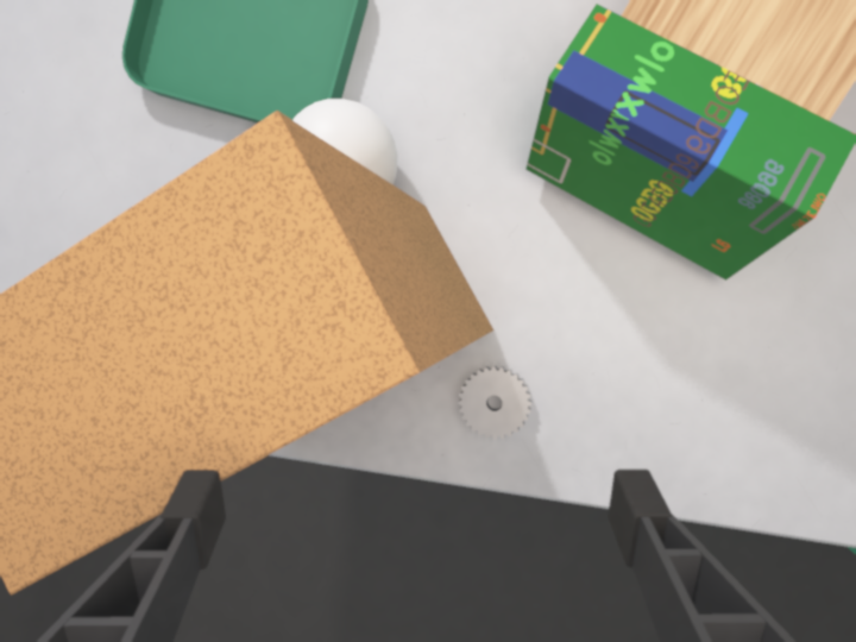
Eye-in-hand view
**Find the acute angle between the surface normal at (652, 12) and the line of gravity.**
About 0 degrees

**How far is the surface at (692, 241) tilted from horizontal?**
About 72 degrees

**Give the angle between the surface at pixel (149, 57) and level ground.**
About 0 degrees

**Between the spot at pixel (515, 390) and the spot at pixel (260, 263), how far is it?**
About 228 mm

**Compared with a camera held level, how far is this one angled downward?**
About 79 degrees

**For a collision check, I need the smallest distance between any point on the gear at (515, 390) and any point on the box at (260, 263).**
About 16 mm

